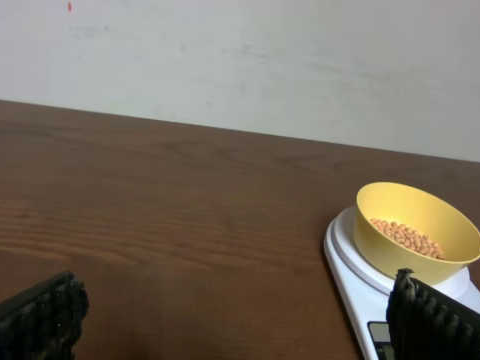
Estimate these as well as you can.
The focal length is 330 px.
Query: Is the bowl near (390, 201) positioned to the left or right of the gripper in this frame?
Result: Right
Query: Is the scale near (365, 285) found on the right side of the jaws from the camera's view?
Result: Yep
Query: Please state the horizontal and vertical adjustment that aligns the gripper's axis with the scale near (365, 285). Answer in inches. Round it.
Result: 5 inches to the right, then 6 inches down
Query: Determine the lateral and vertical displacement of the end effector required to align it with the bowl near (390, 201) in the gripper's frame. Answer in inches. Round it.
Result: 7 inches to the right, then 4 inches down
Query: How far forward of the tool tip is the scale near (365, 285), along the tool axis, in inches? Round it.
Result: 6 inches
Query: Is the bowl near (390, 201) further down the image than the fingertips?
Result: Nope
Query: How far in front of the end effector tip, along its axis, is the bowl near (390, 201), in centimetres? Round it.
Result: 25 centimetres
